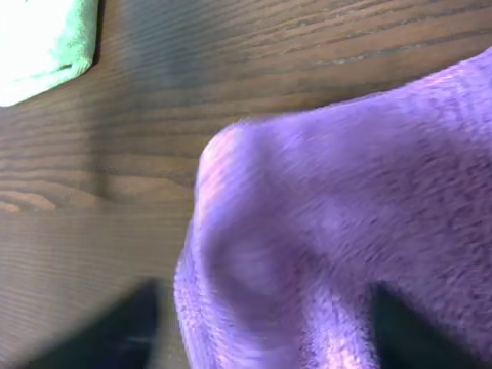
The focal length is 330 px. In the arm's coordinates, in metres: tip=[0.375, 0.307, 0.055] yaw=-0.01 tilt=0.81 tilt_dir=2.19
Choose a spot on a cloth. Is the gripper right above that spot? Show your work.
Cloth: at (400, 185)
Going straight down, the gripper lands at: (335, 286)
Gap right in the image ≈ 0.030 m
Gap up in the image ≈ 0.042 m
Image right, in the arm's axes = (cos(yaw), sin(yaw)) = (cos(-0.01), sin(-0.01)) = (1.000, -0.010)
Image up, in the arm's axes = (-sin(yaw), cos(yaw)) = (0.010, 1.000)
Move = gap right * image right + gap up * image up = 0.030 * (1.000, -0.010) + 0.042 * (0.010, 1.000) = (0.030, 0.042) m
Goal = tip + move = (0.375, 0.307) + (0.030, 0.042) = (0.405, 0.349) m
Length of the move = sqrt(0.030^2 + 0.042^2) = 0.052 m
Lined up (within 0.02 m)? 0.052 >= 0.02, so no
